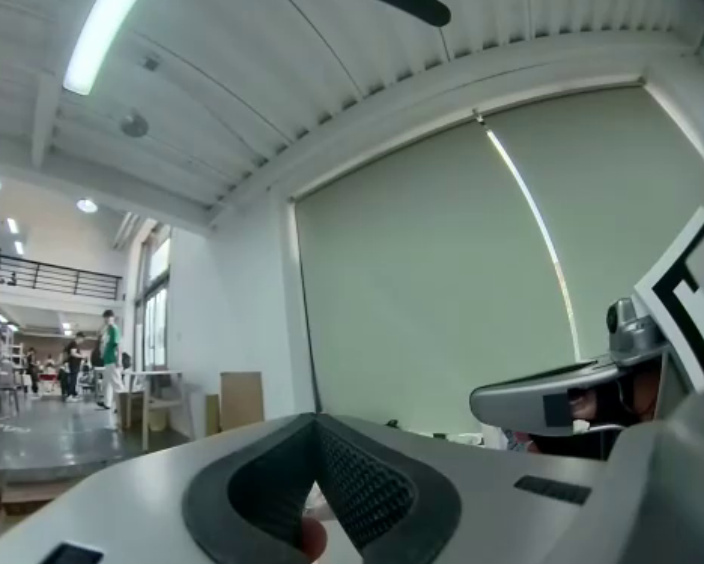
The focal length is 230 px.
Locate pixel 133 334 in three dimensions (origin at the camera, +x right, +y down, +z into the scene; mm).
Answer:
(-5592, 1289, 4124)

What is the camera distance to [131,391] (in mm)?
1774

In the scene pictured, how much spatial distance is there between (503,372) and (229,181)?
2.776 meters

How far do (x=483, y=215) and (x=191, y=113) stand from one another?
2.161 m

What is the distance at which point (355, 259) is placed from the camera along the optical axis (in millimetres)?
1728

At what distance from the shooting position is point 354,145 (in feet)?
5.637

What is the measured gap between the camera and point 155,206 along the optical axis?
5.677 ft

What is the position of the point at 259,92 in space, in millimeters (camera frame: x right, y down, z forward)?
(-601, -1391, 1302)

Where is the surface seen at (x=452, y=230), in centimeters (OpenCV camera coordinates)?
(64.8, -33.2, 144.3)

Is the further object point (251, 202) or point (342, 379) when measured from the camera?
point (251, 202)

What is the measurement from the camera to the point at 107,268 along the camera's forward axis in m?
4.299

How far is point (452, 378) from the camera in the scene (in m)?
1.275

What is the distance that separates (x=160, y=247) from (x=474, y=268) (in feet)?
19.298

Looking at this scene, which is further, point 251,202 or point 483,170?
point 251,202

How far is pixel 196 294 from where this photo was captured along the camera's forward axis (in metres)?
2.341

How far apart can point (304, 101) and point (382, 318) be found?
172.0 centimetres

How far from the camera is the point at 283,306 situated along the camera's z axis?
5.425 feet

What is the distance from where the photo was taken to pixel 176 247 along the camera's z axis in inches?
114.39

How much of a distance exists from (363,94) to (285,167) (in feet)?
2.898

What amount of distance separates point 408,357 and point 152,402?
228.6 cm

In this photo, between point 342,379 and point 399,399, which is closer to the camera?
point 399,399
